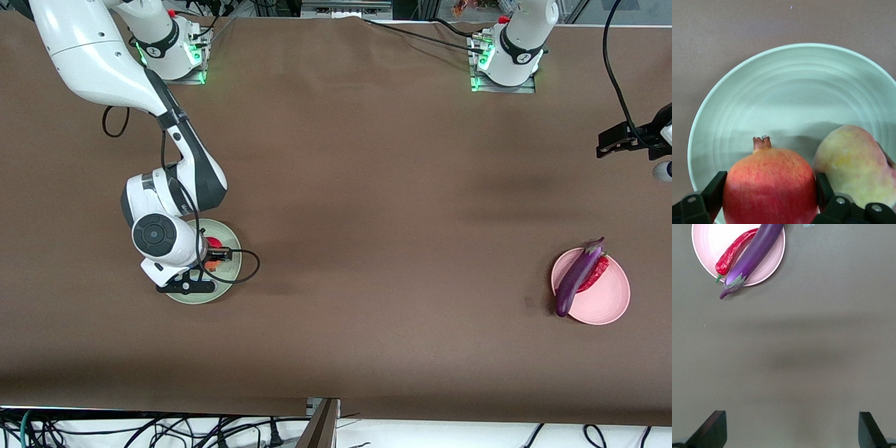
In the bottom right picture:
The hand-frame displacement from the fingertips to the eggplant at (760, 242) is 85 millimetres left, 214 millimetres up and 302 millimetres forward.
